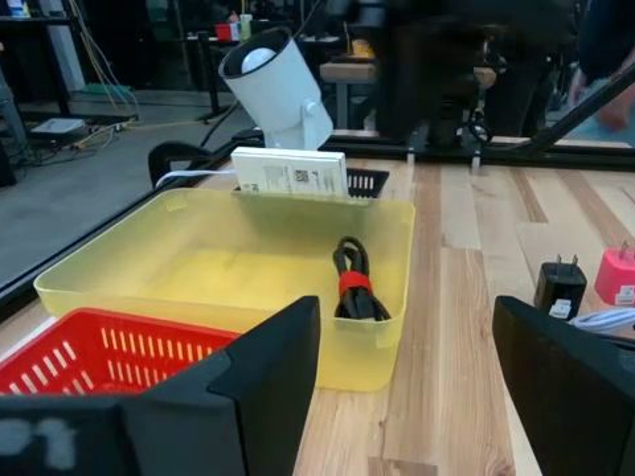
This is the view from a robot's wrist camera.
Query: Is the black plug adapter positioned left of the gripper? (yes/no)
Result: No.
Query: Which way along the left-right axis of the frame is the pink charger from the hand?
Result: Right.
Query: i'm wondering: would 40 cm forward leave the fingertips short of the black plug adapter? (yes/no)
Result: No.
